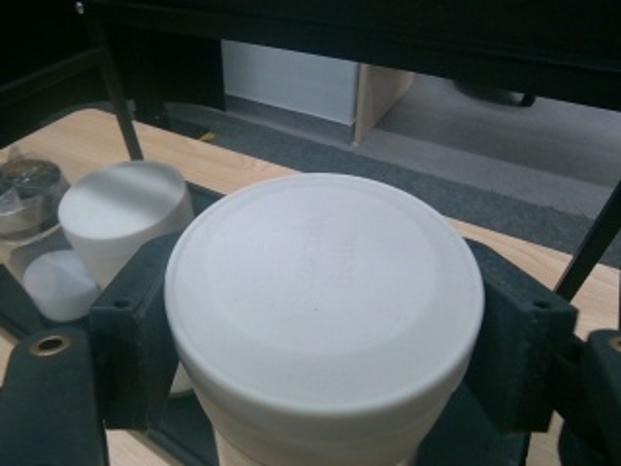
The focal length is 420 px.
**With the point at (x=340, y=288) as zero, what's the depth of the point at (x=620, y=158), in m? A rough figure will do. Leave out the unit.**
1.60

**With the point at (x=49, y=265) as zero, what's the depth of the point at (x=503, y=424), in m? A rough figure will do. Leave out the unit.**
-0.18

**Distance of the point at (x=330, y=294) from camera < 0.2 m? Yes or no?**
yes

